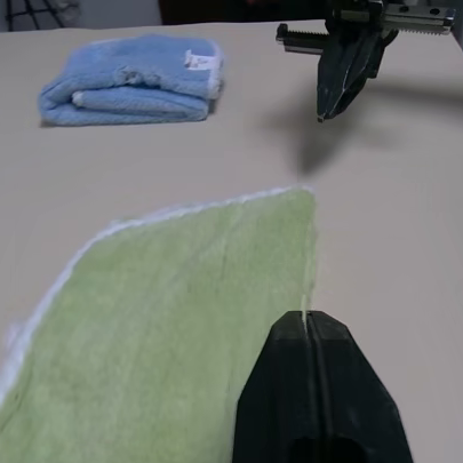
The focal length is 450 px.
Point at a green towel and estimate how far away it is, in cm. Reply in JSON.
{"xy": [106, 416], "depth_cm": 19.3}
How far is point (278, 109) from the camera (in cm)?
43.8
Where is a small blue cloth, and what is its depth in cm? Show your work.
Location: (148, 79)
Edges: (52, 83), (221, 76)
Size in the image = sqrt((221 - 52)^2 + (83 - 76)^2) = 169 px
True size: about 16.1 cm
Distance from the camera = focal length * true size / size in the image = 450 * 16.1 / 169 = 42.9 cm
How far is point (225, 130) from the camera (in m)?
0.411
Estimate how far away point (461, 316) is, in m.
0.235
